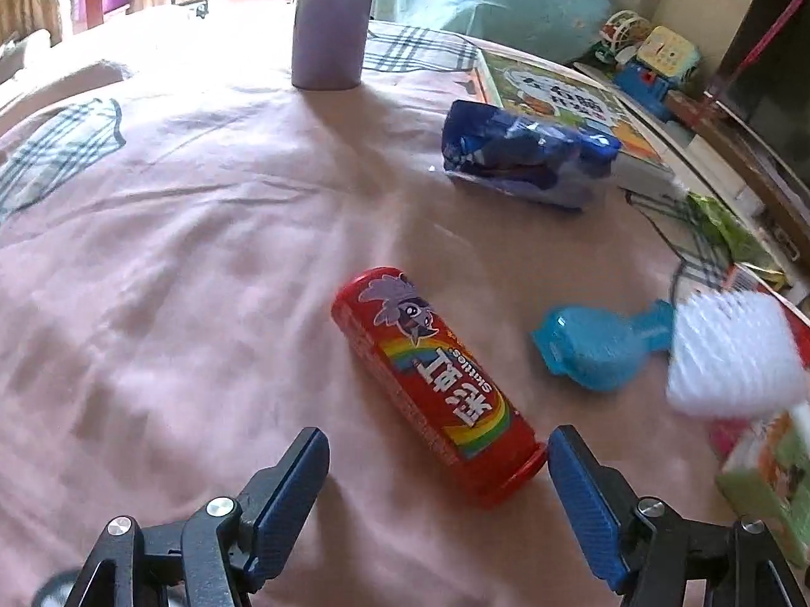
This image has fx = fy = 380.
If the crumpled blue wrapper were slid sideways to the nearer side edge of the photo, which edge would it reach, left or right?
A: right
B: left
=> A
If this image were a map with north pointing up, which of the crumpled blue wrapper or the red candy tube would lie further north?
A: the red candy tube
B: the crumpled blue wrapper
=> B
Would cropping away the right half of the photo leave the crumpled blue wrapper in it?
A: no
B: yes
=> A
